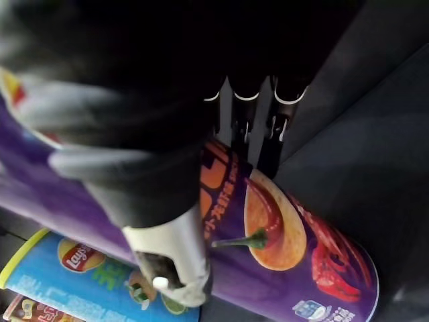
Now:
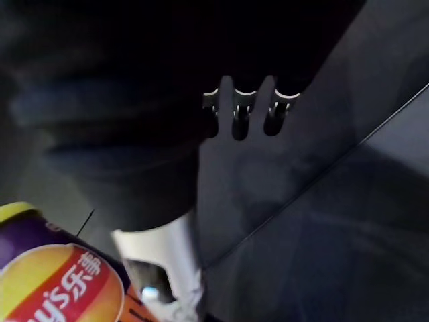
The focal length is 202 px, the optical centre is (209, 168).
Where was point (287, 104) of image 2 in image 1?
on the gripper
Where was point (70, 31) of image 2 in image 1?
on the gripper
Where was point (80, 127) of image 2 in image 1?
on the gripper
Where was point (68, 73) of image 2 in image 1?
on the gripper
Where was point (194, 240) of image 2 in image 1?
on the gripper
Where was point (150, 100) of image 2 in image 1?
on the gripper
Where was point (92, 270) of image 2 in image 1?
moved
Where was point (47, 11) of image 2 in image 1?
on the gripper
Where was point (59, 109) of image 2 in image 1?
on the gripper
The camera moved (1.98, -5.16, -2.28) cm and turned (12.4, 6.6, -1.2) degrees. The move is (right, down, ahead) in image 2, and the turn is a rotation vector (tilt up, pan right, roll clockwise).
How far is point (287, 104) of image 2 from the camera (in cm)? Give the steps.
In image 1: it moves with the camera, so can't triangulate
Depth by eye ≈ 12.6 cm
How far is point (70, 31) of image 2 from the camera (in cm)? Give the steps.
In image 1: it moves with the camera, so can't triangulate
Depth by eye ≈ 3.6 cm
